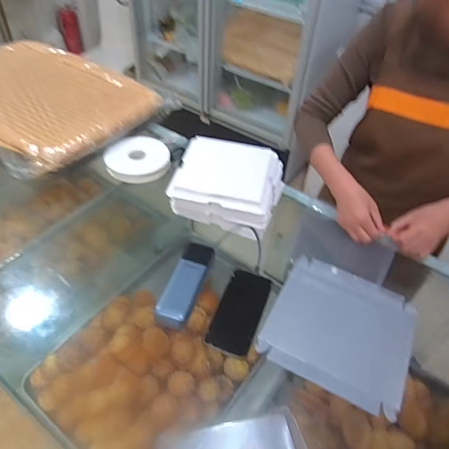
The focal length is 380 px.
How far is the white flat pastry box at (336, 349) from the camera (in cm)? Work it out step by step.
Endpoints: (274, 303), (408, 369)
Actual size ≈ 25.5 cm
Apparent size = √((408 - 274)² + (369 - 303)²) = 149 px
Depth = focal length · actual size / apparent size = 380 · 25.5 / 149 = 65.0 cm
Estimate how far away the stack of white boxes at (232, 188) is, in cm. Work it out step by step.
Endpoints: (176, 169), (278, 202)
Actual size ≈ 22.8 cm
Apparent size = √((278 - 176)² + (202 - 169)²) = 107 px
Depth = focal length · actual size / apparent size = 380 · 22.8 / 107 = 81.0 cm
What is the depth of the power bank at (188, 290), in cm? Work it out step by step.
Endpoints: (204, 245), (164, 325)
Actual size ≈ 15.3 cm
Apparent size = √((204 - 164)² + (325 - 245)²) = 89 px
Depth = focal length · actual size / apparent size = 380 · 15.3 / 89 = 65.3 cm
